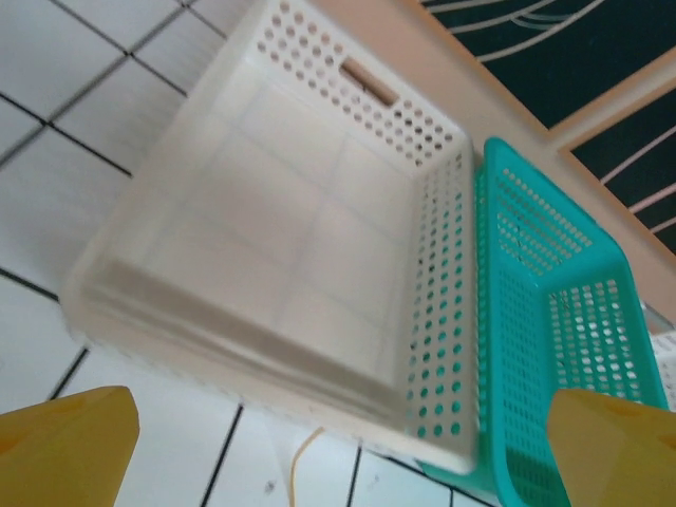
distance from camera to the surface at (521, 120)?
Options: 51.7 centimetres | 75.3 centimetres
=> 51.7 centimetres
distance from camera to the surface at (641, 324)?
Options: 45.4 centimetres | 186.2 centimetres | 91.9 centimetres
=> 45.4 centimetres
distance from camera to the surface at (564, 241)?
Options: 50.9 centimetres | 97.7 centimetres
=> 50.9 centimetres
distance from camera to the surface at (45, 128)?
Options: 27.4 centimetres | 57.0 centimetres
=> 27.4 centimetres
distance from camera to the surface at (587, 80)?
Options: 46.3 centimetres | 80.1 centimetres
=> 46.3 centimetres
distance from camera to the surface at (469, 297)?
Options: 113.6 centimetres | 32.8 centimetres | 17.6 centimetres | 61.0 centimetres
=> 32.8 centimetres
